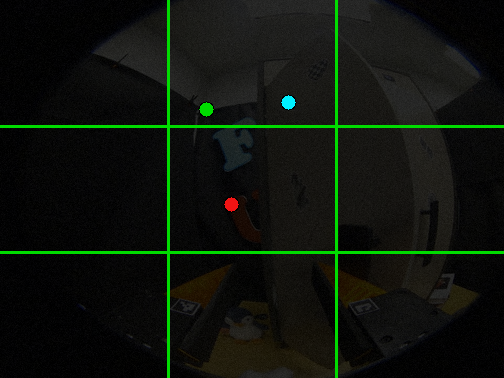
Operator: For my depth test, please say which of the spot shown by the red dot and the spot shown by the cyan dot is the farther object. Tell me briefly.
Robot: The more distant is the spot shown by the red dot.
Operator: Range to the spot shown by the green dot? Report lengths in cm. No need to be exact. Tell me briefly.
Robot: Roughly 98 centimetres from the viewpoint.
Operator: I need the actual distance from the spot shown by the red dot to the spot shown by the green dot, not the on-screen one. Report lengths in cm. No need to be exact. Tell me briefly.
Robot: 71 centimetres
